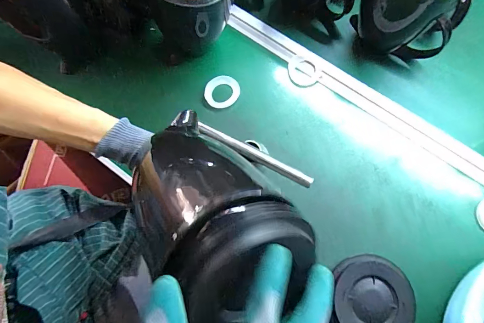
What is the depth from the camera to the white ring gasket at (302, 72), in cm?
56.2
